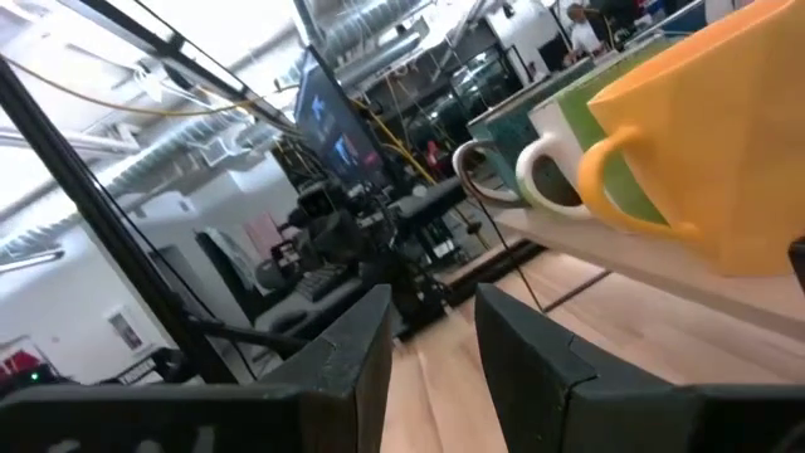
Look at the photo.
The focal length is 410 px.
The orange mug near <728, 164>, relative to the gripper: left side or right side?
Right.

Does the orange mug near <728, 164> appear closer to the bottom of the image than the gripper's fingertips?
No.

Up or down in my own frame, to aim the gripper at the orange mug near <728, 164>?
Up.

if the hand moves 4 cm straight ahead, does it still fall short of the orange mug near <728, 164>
yes

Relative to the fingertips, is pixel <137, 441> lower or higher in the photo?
Lower.

